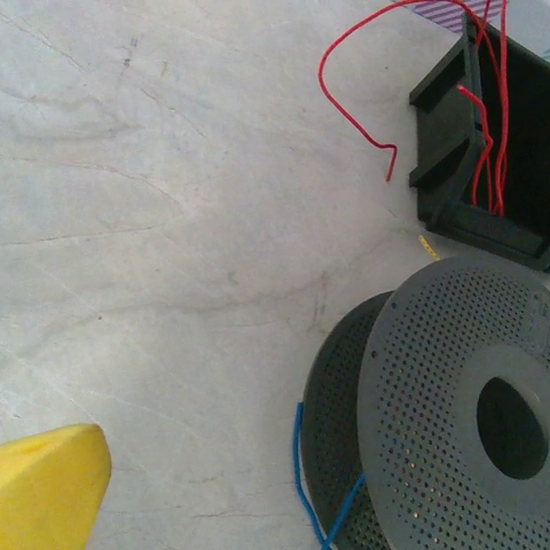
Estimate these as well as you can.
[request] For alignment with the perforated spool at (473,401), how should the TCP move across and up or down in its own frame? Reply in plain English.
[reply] It's 0.075 m to the right and 0.090 m down.
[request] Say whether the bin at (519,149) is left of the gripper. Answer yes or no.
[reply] no
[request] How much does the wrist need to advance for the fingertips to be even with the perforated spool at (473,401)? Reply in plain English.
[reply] Close to 0.115 m.
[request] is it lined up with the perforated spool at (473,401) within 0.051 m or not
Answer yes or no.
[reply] no
